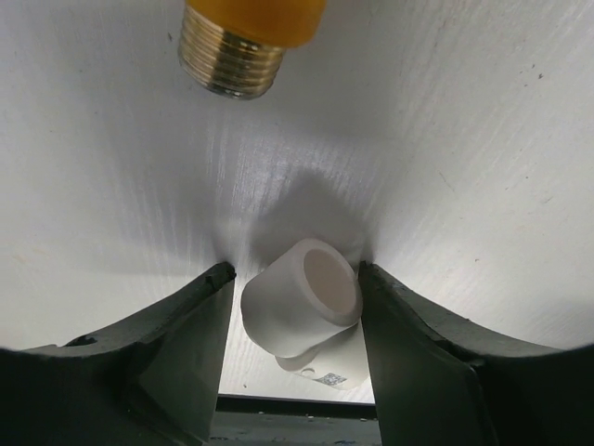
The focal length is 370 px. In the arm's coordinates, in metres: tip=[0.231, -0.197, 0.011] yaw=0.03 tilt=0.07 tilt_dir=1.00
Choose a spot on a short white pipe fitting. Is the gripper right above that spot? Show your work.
Short white pipe fitting: pixel (302, 297)
Where the gripper would land: (295, 270)
Error right in the picture ~ 0.001 m
Error up in the picture ~ 0.025 m (measured parallel to the ground, though from here the point appears below the landing spot)
Picture right, in the arm's axes = (cos(yaw), sin(yaw)) = (cos(0.03), sin(0.03)) = (1.000, 0.030)
Picture up, in the arm's axes = (-sin(yaw), cos(yaw)) = (-0.030, 1.000)
Move = error right * picture right + error up * picture up = 0.001 * (1.000, 0.030) + 0.025 * (-0.030, 1.000) = (0.000, 0.025) m
Target = tip + move = (0.231, -0.197) + (0.000, 0.025) = (0.231, -0.172) m
Distance to move = sqrt(0.000**2 + 0.025**2) = 0.025 m
Lined up (within 0.02 m)? 0.025 >= 0.02, so no
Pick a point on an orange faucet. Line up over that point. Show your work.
Orange faucet: pixel (237, 47)
Where the gripper would land: (295, 270)
Error right in the picture ~ -0.010 m
Error up in the picture ~ 0.095 m
Picture right, in the arm's axes = (cos(yaw), sin(yaw)) = (cos(0.03), sin(0.03)) = (1.000, 0.030)
Picture up, in the arm's axes = (-sin(yaw), cos(yaw)) = (-0.030, 1.000)
Move = error right * picture right + error up * picture up = -0.010 * (1.000, 0.030) + 0.095 * (-0.030, 1.000) = (-0.013, 0.095) m
Target = tip + move = (0.231, -0.197) + (-0.013, 0.095) = (0.218, -0.102) m
Distance to move = sqrt((-0.013)**2 + 0.095**2) = 0.096 m
Lined up already (within 0.02 m)? 0.096 >= 0.02, so no
